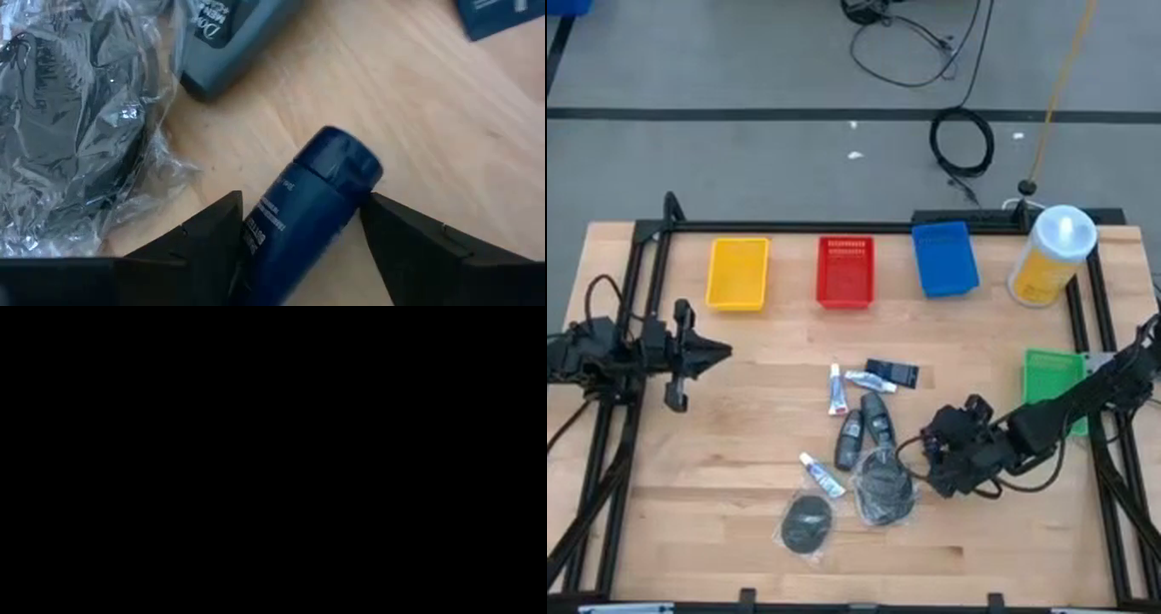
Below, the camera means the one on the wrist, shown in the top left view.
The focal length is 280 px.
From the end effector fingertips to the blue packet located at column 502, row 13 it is 0.114 m.
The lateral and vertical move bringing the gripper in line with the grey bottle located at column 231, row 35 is 0.028 m to the left and 0.062 m up.
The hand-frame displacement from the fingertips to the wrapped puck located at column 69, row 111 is 0.090 m to the left, 0.034 m up and 0.011 m forward.
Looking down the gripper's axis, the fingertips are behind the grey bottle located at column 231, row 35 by 0.027 m.
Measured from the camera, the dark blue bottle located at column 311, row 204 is 0.085 m away.
